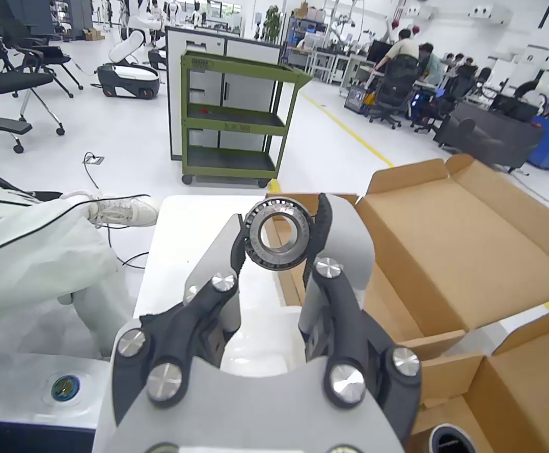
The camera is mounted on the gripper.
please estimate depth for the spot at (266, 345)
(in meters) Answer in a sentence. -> The camera is separated from the spot at (266, 345) by 0.324 meters.
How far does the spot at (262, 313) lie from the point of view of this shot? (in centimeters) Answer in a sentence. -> From where the picture was taken, the spot at (262, 313) is about 26.4 centimeters away.
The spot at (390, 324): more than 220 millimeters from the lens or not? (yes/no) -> yes
